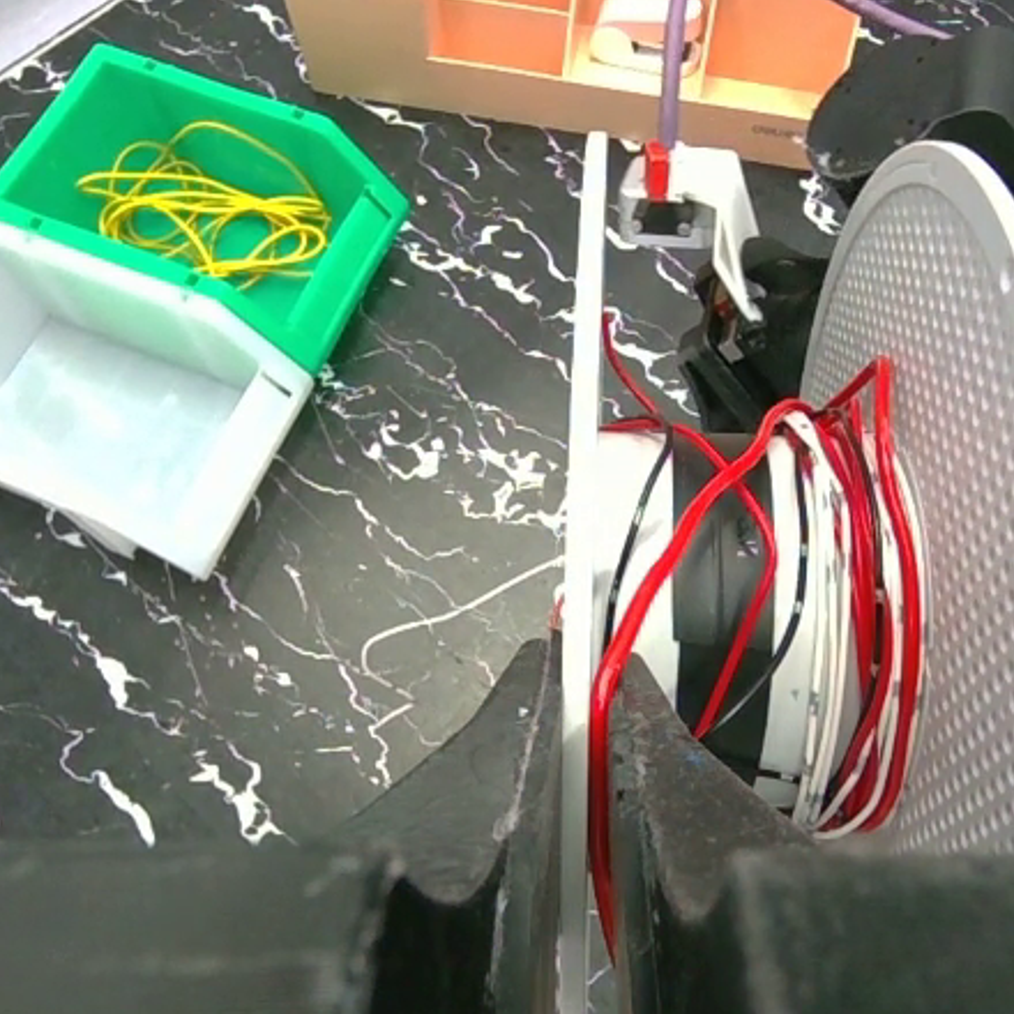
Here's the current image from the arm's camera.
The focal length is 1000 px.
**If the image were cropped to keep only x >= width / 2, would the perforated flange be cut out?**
No.

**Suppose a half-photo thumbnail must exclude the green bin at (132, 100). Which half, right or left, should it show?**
Right.

